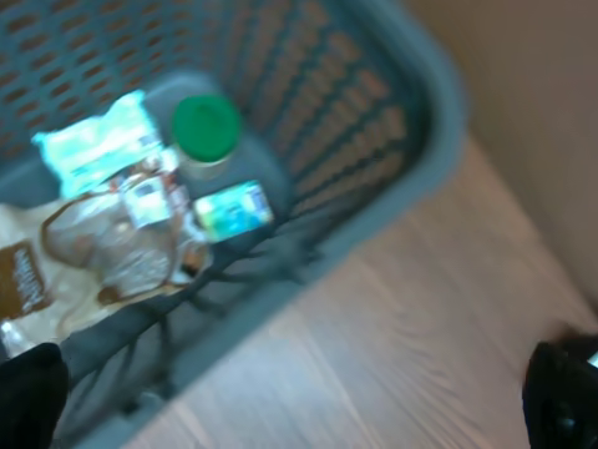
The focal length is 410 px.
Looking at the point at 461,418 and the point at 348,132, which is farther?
the point at 461,418

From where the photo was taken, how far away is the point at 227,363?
466mm

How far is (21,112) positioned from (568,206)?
683 mm

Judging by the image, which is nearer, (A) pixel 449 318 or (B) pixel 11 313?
(B) pixel 11 313

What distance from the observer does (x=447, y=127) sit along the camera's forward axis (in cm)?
26.4

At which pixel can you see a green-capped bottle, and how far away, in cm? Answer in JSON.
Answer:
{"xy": [207, 125], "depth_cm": 39.8}

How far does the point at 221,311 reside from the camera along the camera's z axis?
0.797 feet

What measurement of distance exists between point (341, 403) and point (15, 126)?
467 mm

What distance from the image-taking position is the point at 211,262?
0.45m

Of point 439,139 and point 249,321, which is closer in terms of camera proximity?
point 249,321

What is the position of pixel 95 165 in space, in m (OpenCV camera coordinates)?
(-0.215, -0.063, 0.412)

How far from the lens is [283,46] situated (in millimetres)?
360

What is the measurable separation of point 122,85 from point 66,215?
15.4cm

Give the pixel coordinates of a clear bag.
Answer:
[120, 237]

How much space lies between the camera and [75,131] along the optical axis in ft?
1.35

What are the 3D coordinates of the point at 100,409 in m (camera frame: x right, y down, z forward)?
(-0.101, 0.094, 0.197)

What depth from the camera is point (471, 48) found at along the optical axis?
60.1 cm

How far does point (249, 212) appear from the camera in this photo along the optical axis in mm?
451

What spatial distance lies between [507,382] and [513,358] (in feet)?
0.11

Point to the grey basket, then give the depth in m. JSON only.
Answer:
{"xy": [394, 75], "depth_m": 0.288}

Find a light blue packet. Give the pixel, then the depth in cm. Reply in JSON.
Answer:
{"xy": [95, 142], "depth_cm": 41.7}
